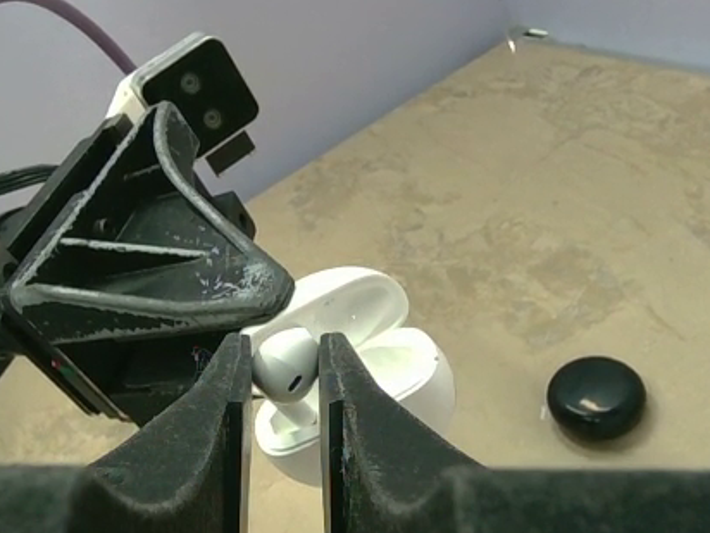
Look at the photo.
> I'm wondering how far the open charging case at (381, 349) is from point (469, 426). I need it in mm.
252 mm
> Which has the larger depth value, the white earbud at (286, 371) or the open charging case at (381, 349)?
the open charging case
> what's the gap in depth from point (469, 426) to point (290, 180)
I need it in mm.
321 mm
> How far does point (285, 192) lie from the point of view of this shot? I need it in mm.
704 mm
